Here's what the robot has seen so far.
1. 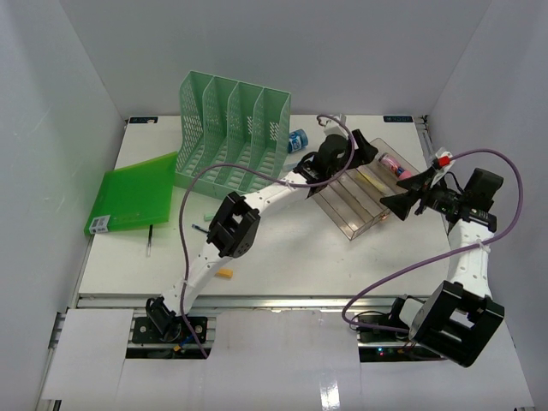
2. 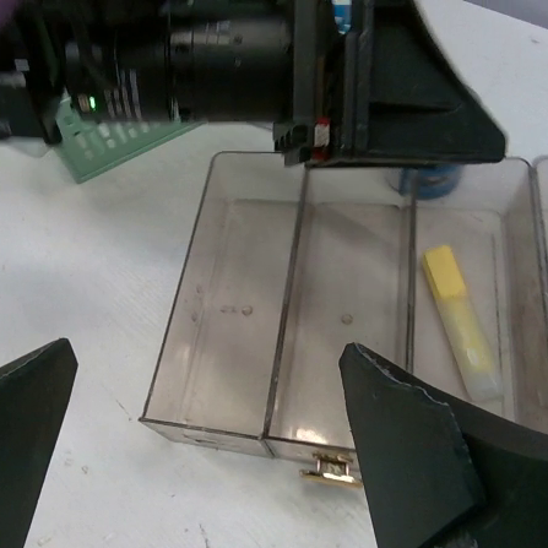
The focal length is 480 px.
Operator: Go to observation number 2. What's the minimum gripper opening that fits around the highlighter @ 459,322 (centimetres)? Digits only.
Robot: 2.4
